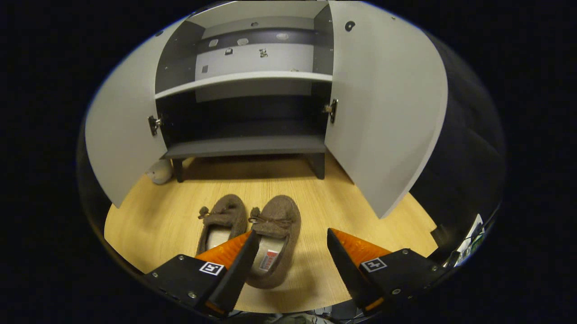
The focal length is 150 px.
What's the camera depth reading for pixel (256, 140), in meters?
0.360 m.
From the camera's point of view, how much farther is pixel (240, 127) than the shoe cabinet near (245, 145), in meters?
0.129 m.
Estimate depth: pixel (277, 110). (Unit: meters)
0.553 m.
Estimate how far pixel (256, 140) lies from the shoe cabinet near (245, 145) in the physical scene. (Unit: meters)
0.038 m.
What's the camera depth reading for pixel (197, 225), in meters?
0.235 m.
